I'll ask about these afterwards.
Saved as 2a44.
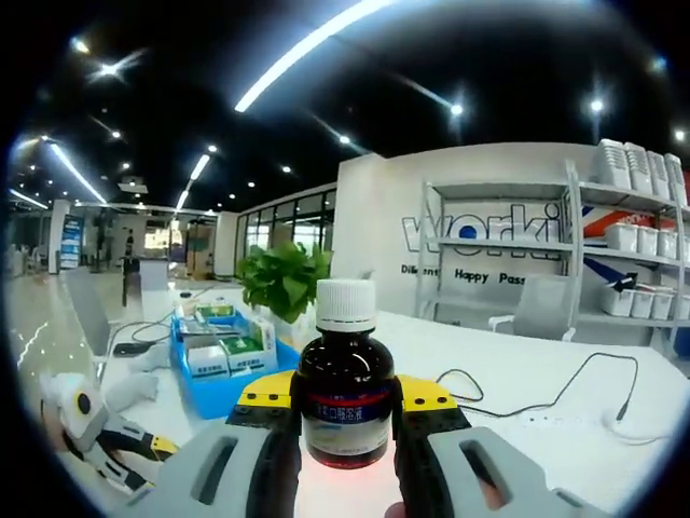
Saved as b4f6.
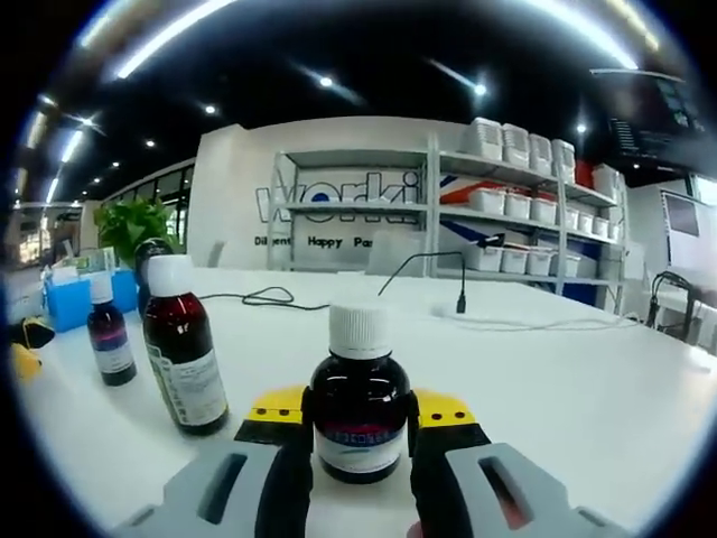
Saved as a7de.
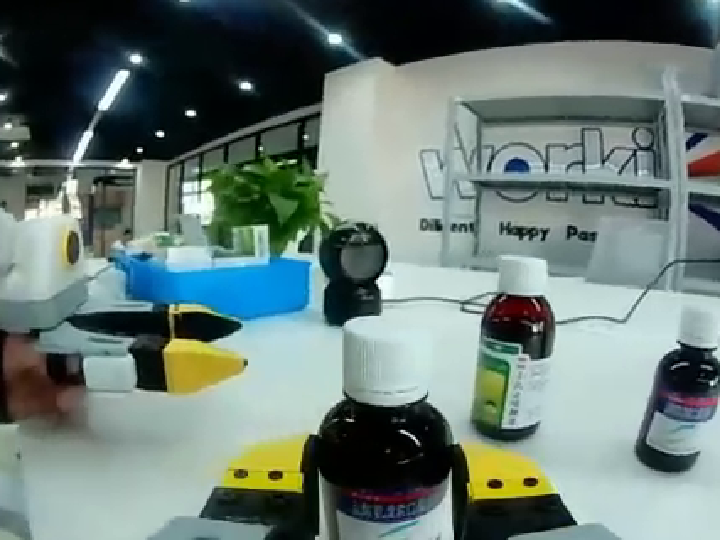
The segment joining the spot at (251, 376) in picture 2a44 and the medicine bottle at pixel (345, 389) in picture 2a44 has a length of 0.30m.
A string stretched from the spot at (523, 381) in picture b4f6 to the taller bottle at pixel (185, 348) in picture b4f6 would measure 0.28m.
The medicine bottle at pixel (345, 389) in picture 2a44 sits 0.08m from the camera.
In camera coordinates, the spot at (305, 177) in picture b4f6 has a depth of 2.56m.
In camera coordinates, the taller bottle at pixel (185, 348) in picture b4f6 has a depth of 0.10m.
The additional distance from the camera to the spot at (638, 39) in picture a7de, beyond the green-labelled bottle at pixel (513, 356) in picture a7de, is 1.59m.
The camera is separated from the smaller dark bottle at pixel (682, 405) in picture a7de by 0.12m.
